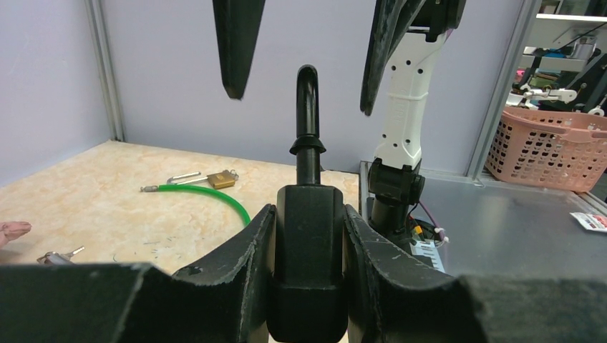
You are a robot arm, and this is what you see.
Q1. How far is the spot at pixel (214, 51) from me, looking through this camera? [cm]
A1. around 78.9 cm

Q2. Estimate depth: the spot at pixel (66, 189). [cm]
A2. around 61.7 cm

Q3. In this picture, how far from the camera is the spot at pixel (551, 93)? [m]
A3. around 1.114 m

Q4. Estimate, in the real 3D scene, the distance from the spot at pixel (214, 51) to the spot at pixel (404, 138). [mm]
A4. around 569 mm

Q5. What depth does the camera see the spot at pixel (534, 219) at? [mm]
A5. around 650 mm

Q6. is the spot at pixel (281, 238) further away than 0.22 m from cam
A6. no

